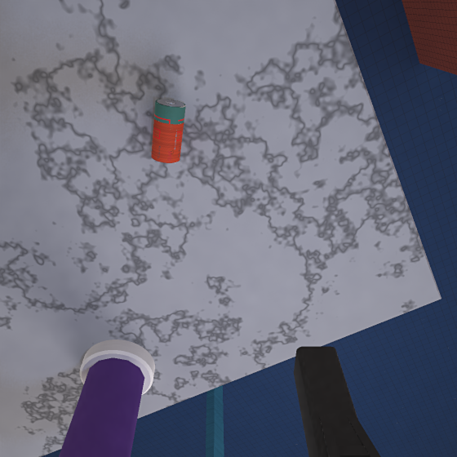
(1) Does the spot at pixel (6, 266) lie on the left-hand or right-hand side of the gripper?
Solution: Left.
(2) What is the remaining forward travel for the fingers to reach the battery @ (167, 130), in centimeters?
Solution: About 27.5cm.
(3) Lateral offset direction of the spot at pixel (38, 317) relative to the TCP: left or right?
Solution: Left.
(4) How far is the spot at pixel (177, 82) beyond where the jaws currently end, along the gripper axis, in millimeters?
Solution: About 301mm.
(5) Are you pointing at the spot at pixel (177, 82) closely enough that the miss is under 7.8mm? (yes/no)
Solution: No.
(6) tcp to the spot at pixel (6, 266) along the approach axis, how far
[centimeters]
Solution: About 29.8cm.
